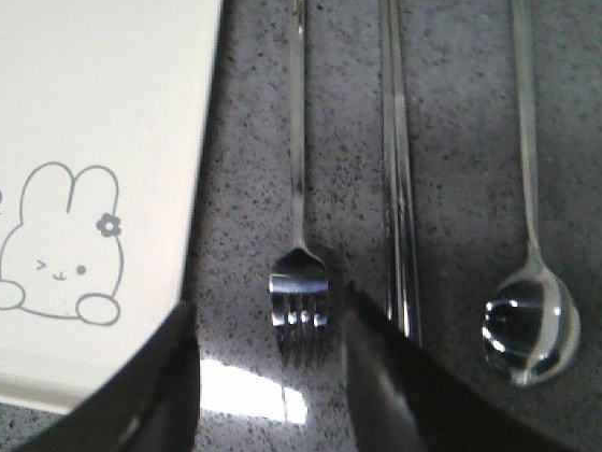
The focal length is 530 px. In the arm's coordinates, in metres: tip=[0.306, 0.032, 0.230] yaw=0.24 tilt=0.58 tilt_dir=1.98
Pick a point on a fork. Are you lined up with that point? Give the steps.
Fork: pixel (299, 281)
Spot straight below the gripper: (300, 322)
Offset right in the picture ~ 0.000 m
Offset up in the picture ~ 0.016 m
Picture right, in the arm's axes = (cos(yaw), sin(yaw)) = (cos(0.24), sin(0.24)) = (0.971, 0.238)
Picture up, in the arm's axes = (-sin(yaw), cos(yaw)) = (-0.238, 0.971)
Move = offset right * picture right + offset up * picture up = 0.000 * (0.971, 0.238) + 0.016 * (-0.238, 0.971) = (-0.004, 0.016) m
New position = tip + move = (0.306, 0.032) + (-0.004, 0.016) = (0.302, 0.048) m
Distance to move = sqrt((-0.004)**2 + 0.016**2) = 0.016 m
Lined up (within 0.02 m)? 0.016 < 0.02, so yes
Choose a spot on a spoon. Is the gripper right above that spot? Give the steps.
Spoon: pixel (530, 332)
Spot straight below the gripper: (300, 322)
Offset right in the picture ~ 0.091 m
Offset up in the picture ~ -0.006 m
Picture right, in the arm's axes = (cos(yaw), sin(yaw)) = (cos(0.24), sin(0.24)) = (0.971, 0.238)
Picture up, in the arm's axes = (-sin(yaw), cos(yaw)) = (-0.238, 0.971)
Move = offset right * picture right + offset up * picture up = 0.091 * (0.971, 0.238) + (-0.006) * (-0.238, 0.971) = (0.090, 0.016) m
New position = tip + move = (0.306, 0.032) + (0.090, 0.016) = (0.396, 0.048) m
Distance to move = sqrt(0.090**2 + 0.016**2) = 0.091 m
Lined up (within 0.02 m)? 0.091 >= 0.02, so no
